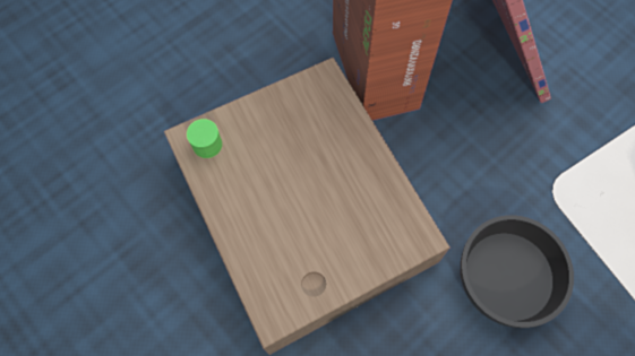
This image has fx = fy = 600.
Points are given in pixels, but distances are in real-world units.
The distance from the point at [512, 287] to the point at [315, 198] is 114 mm.
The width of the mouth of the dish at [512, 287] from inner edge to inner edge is 52 mm.
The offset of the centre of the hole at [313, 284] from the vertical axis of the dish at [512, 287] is 102 mm.
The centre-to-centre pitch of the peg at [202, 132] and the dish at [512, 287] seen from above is 170 mm.
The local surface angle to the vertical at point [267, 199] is 90°.
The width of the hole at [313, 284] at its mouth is 12 mm.
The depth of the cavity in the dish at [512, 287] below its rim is 16 mm.
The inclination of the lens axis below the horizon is 69°.
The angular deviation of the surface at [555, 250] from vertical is 9°.
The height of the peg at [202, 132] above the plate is 14 mm.
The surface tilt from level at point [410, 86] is 90°.
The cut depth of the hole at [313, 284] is 4 mm.
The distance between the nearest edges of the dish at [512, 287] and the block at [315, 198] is 8 mm.
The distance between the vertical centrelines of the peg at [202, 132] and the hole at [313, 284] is 91 mm.
